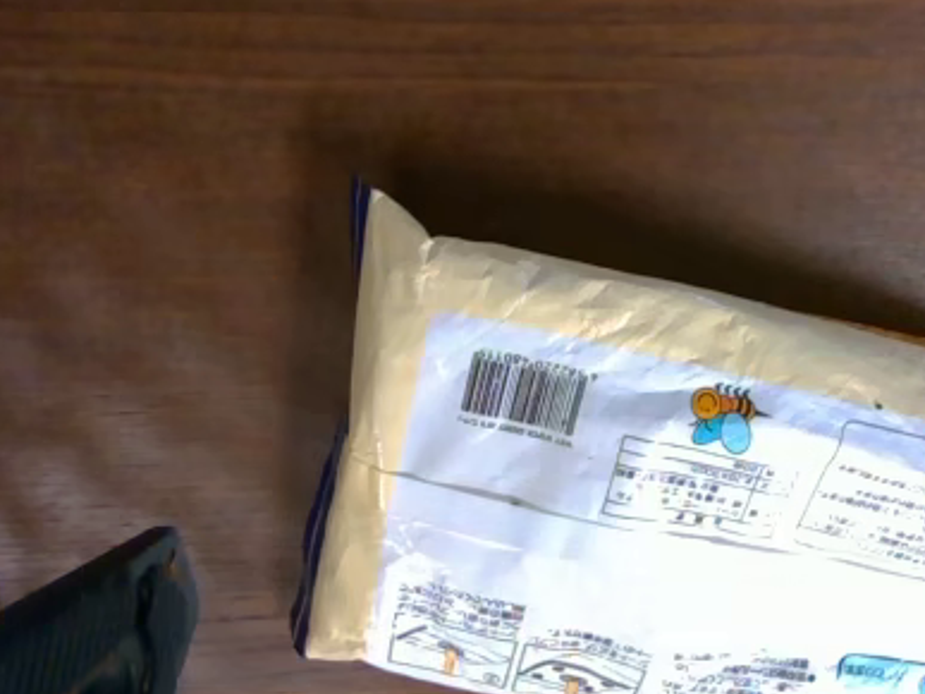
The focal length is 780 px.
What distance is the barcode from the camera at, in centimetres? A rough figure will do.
17
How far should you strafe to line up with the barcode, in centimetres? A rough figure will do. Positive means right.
-1
